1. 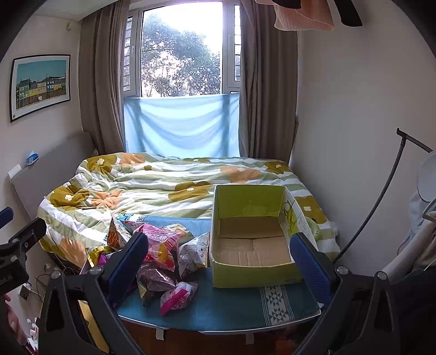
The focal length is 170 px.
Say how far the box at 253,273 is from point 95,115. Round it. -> approximately 1.8 m
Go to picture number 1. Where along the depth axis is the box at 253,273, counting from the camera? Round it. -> approximately 0.3 m
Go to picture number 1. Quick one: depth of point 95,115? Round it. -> approximately 1.2 m
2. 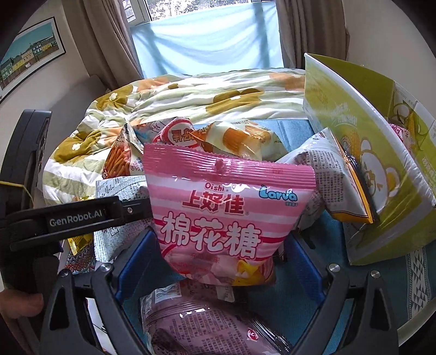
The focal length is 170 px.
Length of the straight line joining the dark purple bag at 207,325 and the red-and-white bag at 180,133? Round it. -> approximately 0.2 m
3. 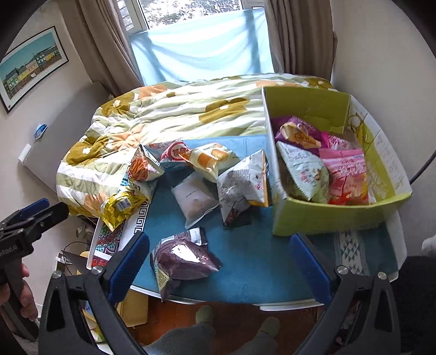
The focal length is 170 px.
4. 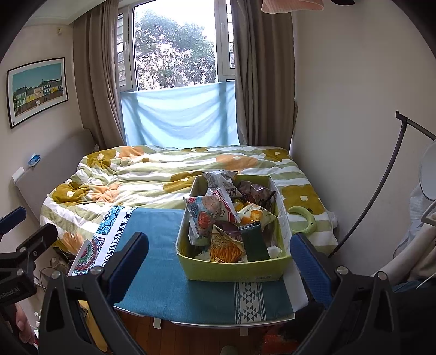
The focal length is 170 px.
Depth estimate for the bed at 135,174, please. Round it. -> approximately 1.1 m
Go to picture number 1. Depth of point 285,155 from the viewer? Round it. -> approximately 1.6 m
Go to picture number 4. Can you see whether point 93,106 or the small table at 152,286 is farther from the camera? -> point 93,106
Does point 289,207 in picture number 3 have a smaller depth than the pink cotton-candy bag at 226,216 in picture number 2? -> no
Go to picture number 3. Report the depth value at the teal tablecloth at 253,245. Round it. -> approximately 0.3 m
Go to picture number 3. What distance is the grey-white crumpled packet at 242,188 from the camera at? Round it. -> approximately 0.3 m
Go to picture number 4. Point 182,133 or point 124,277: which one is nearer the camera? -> point 124,277
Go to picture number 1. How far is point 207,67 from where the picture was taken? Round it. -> approximately 1.3 m
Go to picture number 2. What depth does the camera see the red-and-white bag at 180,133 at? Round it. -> approximately 0.2 m
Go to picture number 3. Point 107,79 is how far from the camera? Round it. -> approximately 1.0 m
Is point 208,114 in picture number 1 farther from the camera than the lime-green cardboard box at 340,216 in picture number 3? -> yes
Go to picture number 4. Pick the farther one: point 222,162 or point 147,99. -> point 147,99
